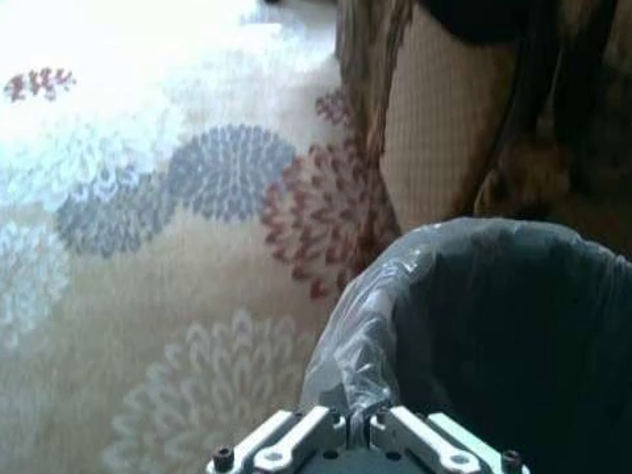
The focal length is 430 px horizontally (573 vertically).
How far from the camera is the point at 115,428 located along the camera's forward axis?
0.855m

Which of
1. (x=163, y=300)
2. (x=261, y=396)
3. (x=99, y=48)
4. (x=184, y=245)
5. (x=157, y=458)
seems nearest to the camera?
(x=157, y=458)

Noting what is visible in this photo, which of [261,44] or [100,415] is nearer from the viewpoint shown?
[100,415]

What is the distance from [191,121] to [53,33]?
1.004 metres

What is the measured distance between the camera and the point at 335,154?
1.515 m

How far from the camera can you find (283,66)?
76.58 inches

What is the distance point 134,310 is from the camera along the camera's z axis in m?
1.054

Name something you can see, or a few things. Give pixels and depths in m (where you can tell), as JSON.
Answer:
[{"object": "armchair", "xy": [537, 86]}, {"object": "flowered rug", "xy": [102, 203], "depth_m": 1.308}, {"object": "bin", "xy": [537, 335]}]

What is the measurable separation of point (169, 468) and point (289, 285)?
0.445 meters

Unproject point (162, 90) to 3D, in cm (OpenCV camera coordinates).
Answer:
(-61.7, -44.3, 175.8)

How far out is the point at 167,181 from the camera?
1.390 metres

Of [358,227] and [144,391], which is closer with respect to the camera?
[144,391]

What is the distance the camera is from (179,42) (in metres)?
2.063

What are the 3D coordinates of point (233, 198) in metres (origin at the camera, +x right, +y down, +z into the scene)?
(-0.257, -0.091, 1.351)

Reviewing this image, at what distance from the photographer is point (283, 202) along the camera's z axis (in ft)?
4.415

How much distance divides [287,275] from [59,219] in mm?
682

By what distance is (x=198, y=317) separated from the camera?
1044mm

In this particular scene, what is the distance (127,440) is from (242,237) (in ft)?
1.710
